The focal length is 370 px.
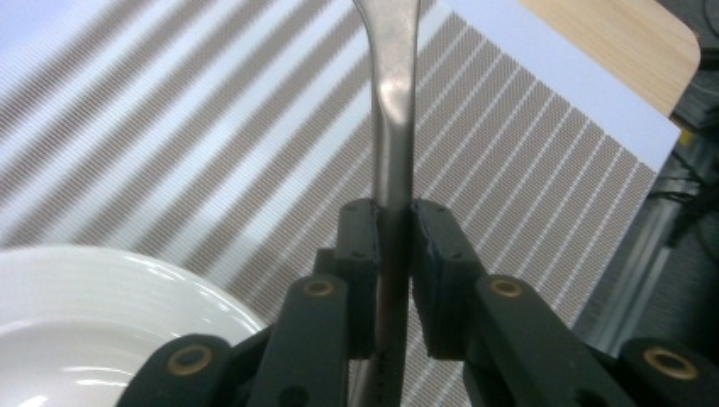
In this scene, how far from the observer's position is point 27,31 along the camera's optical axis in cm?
18.4

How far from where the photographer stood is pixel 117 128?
18.1cm

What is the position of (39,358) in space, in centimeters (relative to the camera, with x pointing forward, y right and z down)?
(14.6, -12.7, 6.2)

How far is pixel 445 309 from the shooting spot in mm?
71

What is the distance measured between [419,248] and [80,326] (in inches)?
5.71

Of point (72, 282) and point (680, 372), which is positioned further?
point (72, 282)

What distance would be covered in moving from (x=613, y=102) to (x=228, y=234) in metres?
0.231

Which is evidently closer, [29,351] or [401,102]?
[401,102]

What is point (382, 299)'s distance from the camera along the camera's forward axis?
0.295ft

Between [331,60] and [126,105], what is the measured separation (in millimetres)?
107

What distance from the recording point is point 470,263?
70 millimetres

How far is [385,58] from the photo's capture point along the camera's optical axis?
0.080 m

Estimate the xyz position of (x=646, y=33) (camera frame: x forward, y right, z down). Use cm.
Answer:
(24.3, 19.2, -11.3)

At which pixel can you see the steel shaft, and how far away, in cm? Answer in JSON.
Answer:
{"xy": [390, 111], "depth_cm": 8.1}

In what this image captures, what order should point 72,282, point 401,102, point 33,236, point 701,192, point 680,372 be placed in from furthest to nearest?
point 701,192
point 33,236
point 72,282
point 401,102
point 680,372

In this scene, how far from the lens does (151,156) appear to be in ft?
0.593

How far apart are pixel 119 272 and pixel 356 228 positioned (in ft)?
0.366

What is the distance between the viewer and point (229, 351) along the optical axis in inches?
2.27
